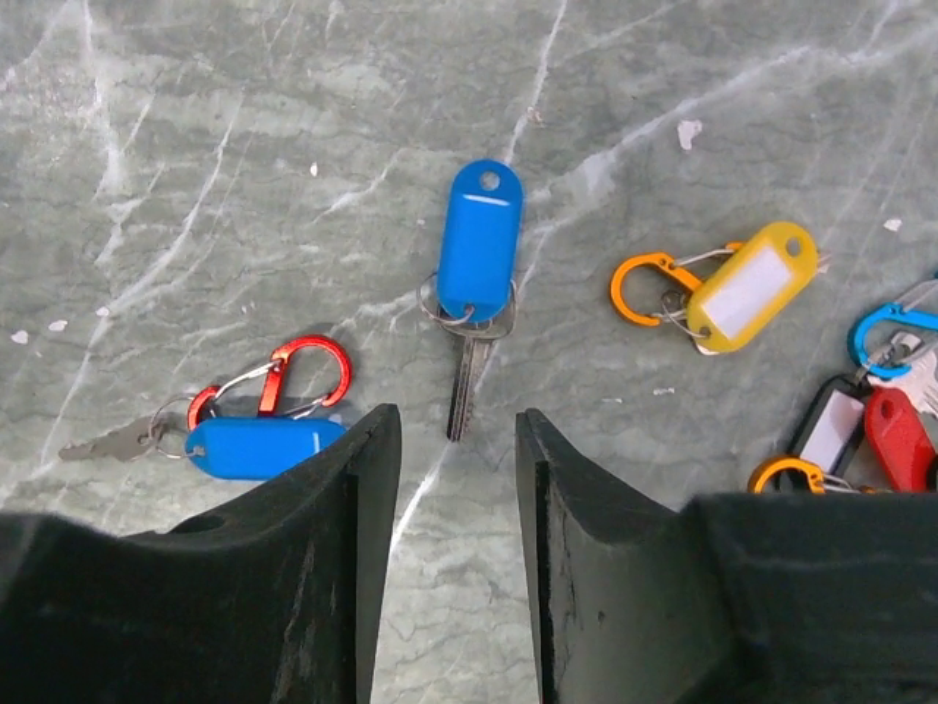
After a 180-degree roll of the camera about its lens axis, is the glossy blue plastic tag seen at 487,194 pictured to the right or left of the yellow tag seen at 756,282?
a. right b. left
a

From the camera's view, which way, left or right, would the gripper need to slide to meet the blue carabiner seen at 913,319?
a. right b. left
a

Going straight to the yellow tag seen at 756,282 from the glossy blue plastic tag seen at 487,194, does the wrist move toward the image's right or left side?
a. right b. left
a

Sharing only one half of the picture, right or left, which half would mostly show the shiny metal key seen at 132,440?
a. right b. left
b

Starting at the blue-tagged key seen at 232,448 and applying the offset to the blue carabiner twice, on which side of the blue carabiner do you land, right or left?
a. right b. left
a

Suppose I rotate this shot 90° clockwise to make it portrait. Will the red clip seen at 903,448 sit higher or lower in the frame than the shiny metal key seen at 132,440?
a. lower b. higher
a

